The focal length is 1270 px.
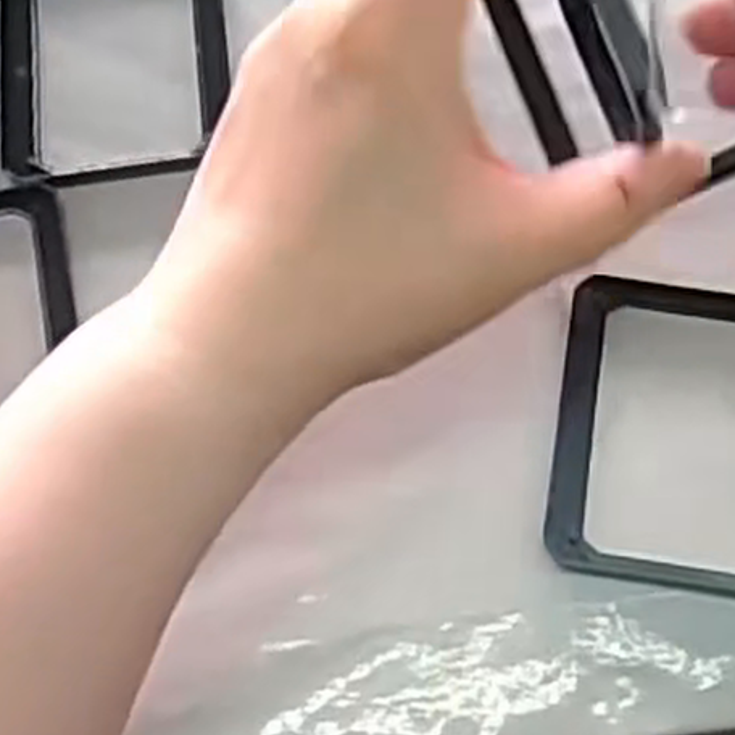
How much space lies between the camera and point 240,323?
250 mm

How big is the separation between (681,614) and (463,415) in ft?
0.249

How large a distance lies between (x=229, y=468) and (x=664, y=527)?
132mm

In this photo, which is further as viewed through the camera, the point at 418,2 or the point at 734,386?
the point at 734,386

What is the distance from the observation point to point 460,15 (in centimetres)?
25.0

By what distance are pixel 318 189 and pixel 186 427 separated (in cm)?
5.3

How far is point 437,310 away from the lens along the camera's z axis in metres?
0.262

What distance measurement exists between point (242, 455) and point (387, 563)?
3.78 inches

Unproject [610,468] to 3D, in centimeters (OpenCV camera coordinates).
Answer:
(6.5, 2.7, 33.9)

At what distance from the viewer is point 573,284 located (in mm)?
348

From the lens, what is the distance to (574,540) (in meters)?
0.332

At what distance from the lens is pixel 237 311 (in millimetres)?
249

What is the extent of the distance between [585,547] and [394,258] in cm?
11.4

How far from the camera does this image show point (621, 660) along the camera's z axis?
32.4 centimetres

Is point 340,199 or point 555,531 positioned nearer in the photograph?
point 340,199

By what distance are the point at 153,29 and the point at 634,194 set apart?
18.7cm

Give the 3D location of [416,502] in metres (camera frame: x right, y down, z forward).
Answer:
(0.013, 0.036, 0.344)

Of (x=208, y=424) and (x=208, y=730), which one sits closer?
(x=208, y=424)

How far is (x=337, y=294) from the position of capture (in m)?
0.255

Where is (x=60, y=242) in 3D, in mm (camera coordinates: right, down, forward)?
(-89, -36, 368)

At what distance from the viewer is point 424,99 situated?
0.823 feet
